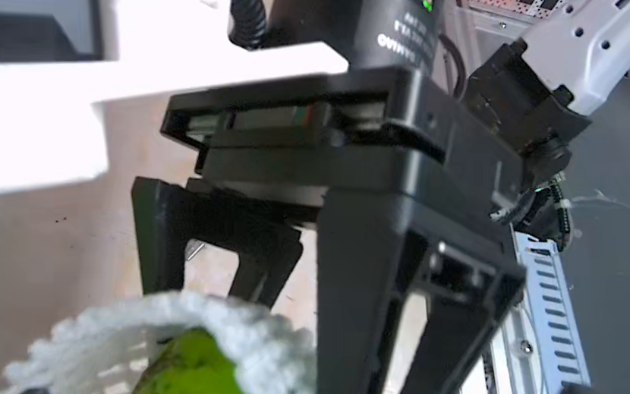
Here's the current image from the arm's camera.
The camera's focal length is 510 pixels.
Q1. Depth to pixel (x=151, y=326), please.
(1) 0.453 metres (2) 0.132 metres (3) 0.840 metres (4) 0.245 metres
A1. (2) 0.132 metres

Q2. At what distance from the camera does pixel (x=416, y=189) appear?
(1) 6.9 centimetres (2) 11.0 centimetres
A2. (2) 11.0 centimetres

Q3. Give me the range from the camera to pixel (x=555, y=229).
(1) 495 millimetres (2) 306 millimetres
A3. (1) 495 millimetres

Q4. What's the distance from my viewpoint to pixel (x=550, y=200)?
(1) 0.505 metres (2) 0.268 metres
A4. (1) 0.505 metres

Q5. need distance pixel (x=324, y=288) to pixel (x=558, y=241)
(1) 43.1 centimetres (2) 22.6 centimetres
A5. (1) 43.1 centimetres

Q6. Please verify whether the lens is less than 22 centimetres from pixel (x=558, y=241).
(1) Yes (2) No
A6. (2) No

